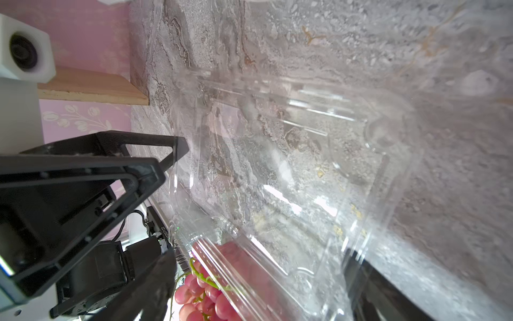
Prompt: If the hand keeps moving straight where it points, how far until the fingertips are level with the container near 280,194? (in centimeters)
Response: 6.8

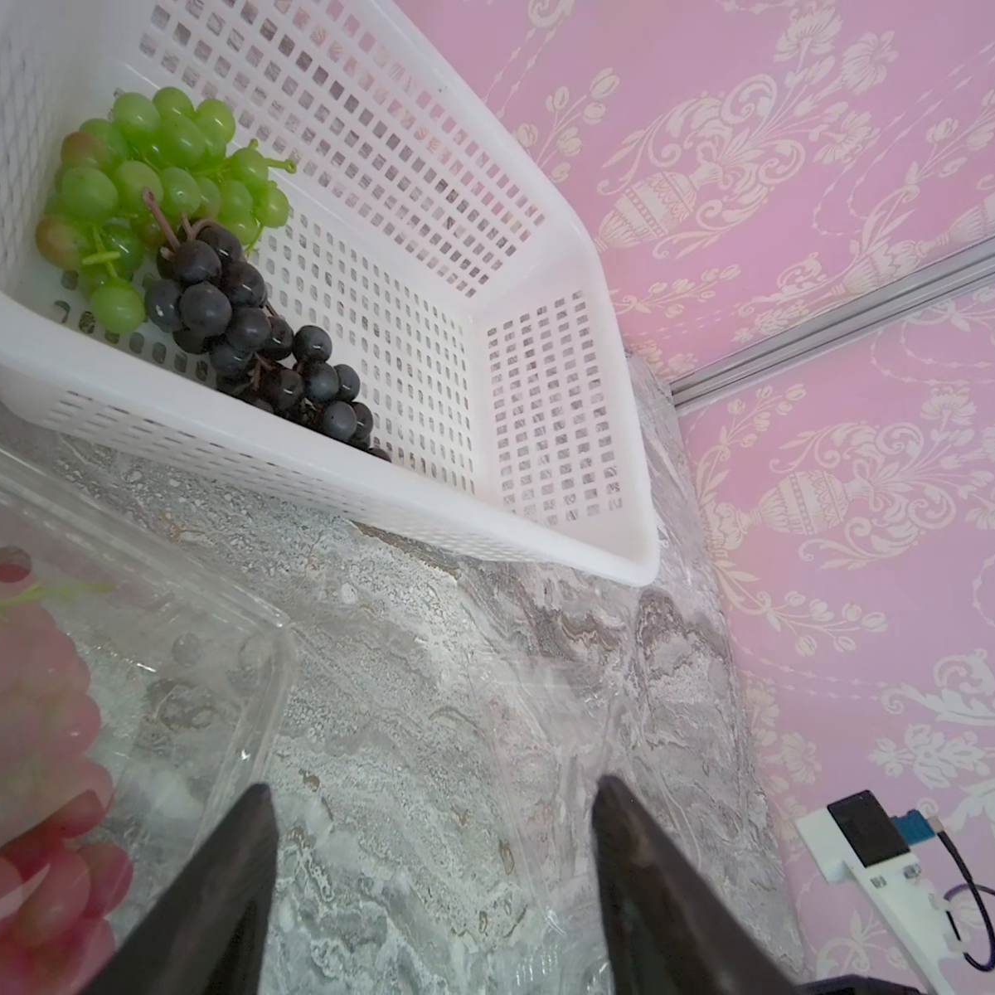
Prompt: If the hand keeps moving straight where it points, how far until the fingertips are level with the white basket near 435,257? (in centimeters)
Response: 36.8

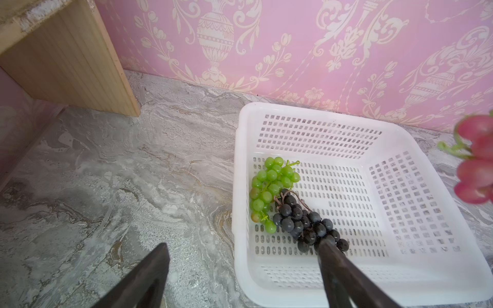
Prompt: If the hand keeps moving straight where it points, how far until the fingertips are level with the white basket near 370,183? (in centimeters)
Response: 25.1

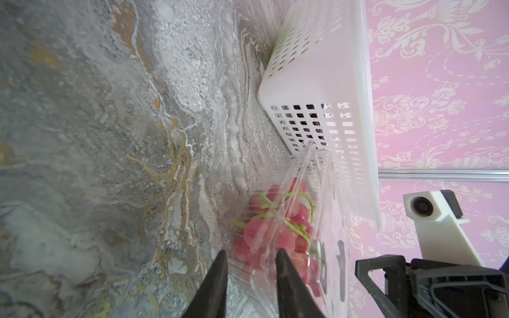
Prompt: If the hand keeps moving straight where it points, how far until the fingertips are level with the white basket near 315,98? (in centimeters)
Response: 9.5

